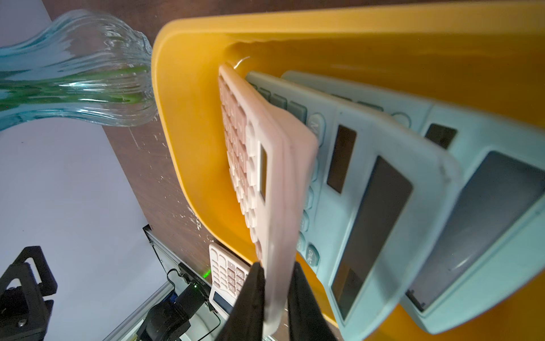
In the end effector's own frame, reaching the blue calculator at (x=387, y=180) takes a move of four centimetres right, five centimetres up and zero centimetres back.
